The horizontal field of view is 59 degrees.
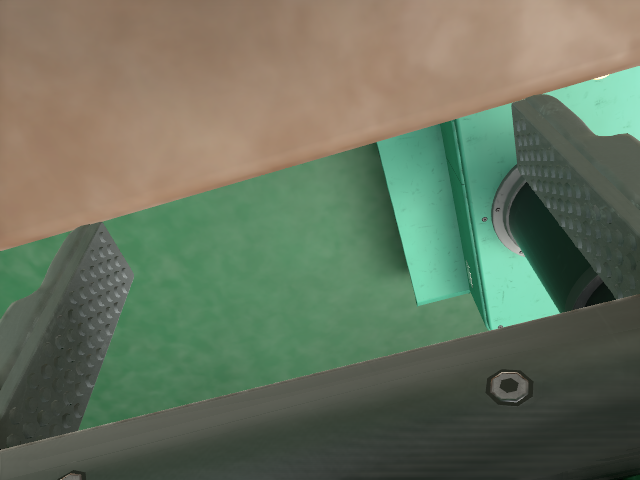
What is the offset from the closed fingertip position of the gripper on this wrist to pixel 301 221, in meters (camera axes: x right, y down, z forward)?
(-0.033, -0.024, 0.938)

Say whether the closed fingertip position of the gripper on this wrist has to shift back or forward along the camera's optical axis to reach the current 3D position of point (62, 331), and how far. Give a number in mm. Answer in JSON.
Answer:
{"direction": "back", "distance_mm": 30}

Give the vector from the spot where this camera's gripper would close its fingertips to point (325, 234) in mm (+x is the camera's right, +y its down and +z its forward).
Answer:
(14, 1, 958)

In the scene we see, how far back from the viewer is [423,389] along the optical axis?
0.200 ft

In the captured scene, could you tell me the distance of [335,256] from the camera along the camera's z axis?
1142mm

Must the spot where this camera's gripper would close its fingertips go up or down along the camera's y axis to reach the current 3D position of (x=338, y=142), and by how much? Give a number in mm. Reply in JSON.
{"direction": "up", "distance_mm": 26}

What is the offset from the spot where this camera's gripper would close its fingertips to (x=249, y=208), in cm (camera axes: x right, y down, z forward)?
(-13.1, -4.8, 91.5)

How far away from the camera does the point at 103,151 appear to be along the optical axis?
21.8 cm

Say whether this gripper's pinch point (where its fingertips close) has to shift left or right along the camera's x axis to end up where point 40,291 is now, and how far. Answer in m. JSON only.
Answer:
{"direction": "left", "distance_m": 0.061}

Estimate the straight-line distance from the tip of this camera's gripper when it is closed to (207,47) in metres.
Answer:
0.08

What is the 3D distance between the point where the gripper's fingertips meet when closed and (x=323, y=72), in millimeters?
73

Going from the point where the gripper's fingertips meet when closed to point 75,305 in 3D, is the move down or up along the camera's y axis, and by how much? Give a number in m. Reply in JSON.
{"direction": "down", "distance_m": 0.027}

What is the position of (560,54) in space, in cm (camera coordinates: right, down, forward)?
(8.9, -6.8, 20.7)

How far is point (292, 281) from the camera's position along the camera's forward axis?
117.1 centimetres

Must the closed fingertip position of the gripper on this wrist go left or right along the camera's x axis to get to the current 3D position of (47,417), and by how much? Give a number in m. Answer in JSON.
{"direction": "left", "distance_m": 0.050}

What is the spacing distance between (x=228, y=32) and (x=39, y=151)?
0.09 m

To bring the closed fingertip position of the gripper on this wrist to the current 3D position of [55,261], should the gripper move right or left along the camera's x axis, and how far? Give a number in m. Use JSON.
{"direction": "left", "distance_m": 0.063}

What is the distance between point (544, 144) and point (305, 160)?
121 mm

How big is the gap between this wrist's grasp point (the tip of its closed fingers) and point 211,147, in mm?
82

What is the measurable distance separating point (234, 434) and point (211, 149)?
17.0 centimetres
